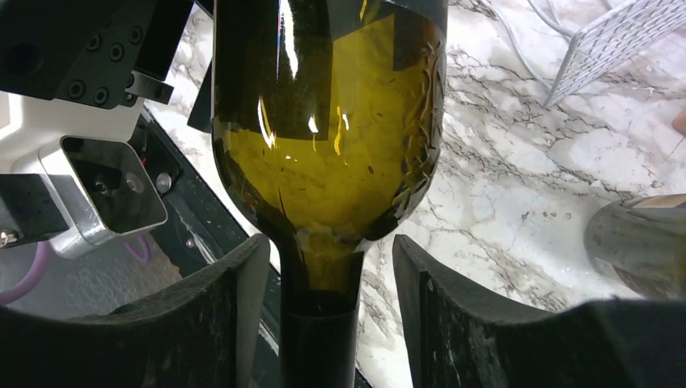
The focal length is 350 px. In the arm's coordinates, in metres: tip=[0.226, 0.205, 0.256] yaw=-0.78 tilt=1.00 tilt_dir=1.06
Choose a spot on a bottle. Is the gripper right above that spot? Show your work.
Bottle: at (329, 65)
Going straight down, the gripper lands at: (332, 240)
Error right in the picture ~ 0.026 m
Error up in the picture ~ 0.048 m
Picture right, in the arm's axes = (cos(yaw), sin(yaw)) = (cos(-0.78), sin(-0.78)) = (0.711, -0.703)
Picture up, in the arm's axes = (-sin(yaw), cos(yaw)) = (0.703, 0.711)
Move = error right * picture right + error up * picture up = 0.026 * (0.711, -0.703) + 0.048 * (0.703, 0.711) = (0.052, 0.016) m
Target = tip + move = (0.226, 0.205) + (0.052, 0.016) = (0.278, 0.221) m
Distance to move = sqrt(0.052**2 + 0.016**2) = 0.054 m
Lined up (within 0.02 m)? 0.054 >= 0.02, so no
